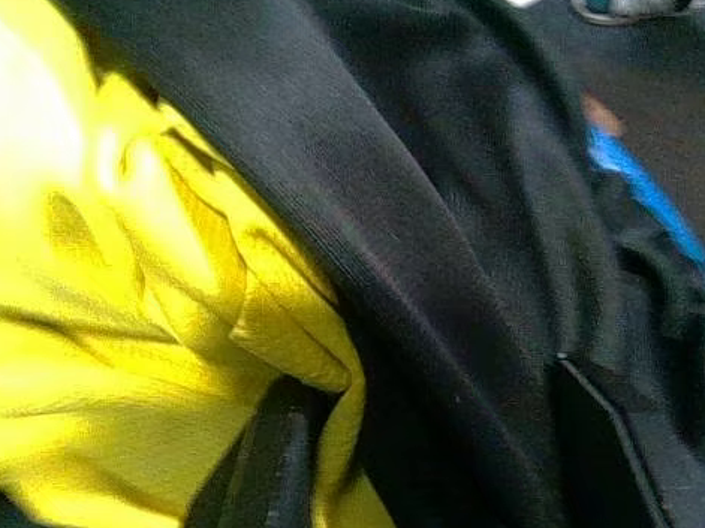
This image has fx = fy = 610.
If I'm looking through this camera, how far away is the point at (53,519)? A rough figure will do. Around 11 cm.
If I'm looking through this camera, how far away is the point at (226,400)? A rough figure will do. Around 10 cm.
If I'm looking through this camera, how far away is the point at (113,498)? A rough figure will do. Around 11 cm.
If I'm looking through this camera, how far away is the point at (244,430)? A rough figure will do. Around 9 cm.
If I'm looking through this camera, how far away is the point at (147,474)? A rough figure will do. Around 11 cm.
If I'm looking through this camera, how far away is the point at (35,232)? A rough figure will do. Around 9 cm.
